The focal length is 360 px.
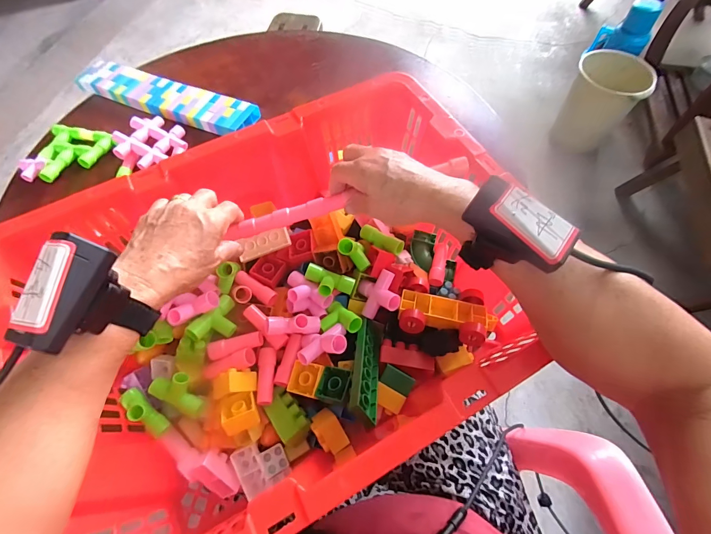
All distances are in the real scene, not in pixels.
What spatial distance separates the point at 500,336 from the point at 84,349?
40.4 centimetres

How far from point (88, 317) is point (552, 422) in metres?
0.985

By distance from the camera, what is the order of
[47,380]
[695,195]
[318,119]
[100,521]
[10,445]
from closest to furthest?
[10,445] < [47,380] < [100,521] < [318,119] < [695,195]

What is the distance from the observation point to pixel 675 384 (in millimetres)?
214

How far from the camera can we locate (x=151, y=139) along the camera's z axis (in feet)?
1.915

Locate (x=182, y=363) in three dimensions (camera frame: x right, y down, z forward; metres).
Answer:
(-0.183, 0.102, 0.376)

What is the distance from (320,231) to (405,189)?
0.157 metres

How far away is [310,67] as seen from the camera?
2.274 ft

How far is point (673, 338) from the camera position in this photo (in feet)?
0.710

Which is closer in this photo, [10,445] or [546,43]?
[10,445]

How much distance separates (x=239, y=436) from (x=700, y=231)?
1113 mm

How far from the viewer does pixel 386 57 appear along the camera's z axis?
69.5 centimetres

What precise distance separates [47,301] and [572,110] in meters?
1.410

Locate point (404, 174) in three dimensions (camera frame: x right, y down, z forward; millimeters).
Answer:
(42, -79, 303)

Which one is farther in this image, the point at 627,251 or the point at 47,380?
the point at 627,251

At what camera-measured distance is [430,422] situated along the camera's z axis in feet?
0.820

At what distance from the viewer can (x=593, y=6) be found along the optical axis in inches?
62.43

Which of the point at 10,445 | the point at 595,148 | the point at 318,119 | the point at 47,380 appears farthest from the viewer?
the point at 595,148

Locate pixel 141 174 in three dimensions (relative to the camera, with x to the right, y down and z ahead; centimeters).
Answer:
(-21.7, -9.3, 36.0)

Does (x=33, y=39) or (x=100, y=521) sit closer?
(x=100, y=521)

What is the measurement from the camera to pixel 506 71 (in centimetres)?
144.9

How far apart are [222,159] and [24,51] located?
1857 mm

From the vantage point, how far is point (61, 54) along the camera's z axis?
4.945ft
